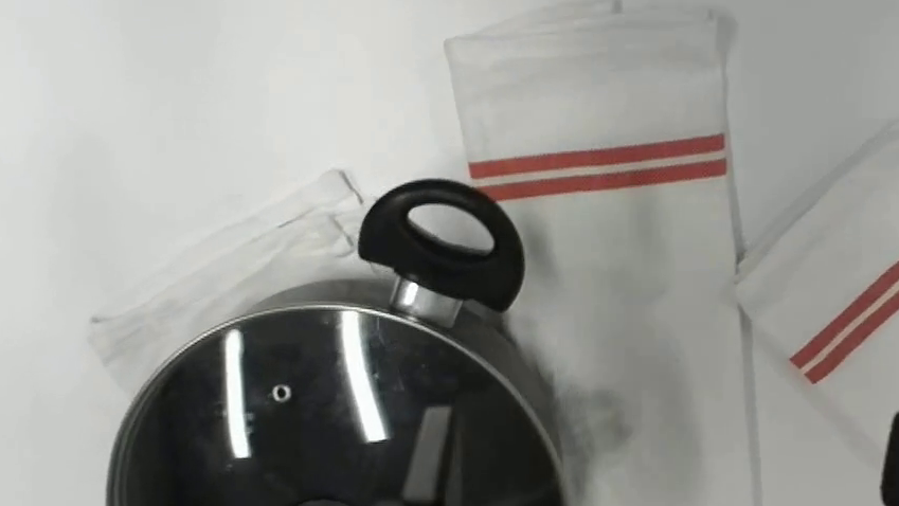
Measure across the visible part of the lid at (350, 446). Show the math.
Actual size: about 23.6 cm
Edge pixels: (110, 487), (536, 416)
Size in the image = sqrt((536 - 110)^2 + (487 - 416)^2) = 432 px
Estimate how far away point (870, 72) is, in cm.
44.6
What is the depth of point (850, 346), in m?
0.49
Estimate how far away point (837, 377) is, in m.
0.50
